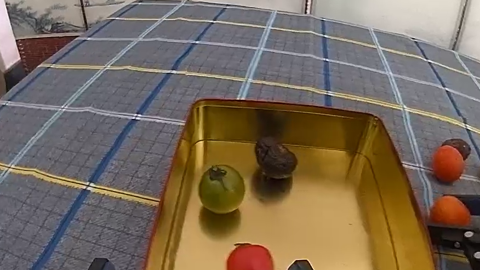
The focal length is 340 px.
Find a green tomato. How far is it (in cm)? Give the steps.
Location: (221, 188)
Edge pixels: (221, 164), (221, 214)
Size in the image = 214 - 164 = 50 px
Real size ≈ 3.6 cm
Distance from the camera = focal length * real size / size in the image = 340 * 3.6 / 50 = 24.5 cm
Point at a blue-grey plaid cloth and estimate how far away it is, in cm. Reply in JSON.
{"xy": [100, 156], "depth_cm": 31.7}
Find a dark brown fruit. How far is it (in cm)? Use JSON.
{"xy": [275, 156], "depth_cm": 26.6}
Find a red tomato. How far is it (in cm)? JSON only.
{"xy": [250, 269], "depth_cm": 19.8}
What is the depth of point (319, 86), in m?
0.40
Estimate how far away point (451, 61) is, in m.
0.50
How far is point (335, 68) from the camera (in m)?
0.44
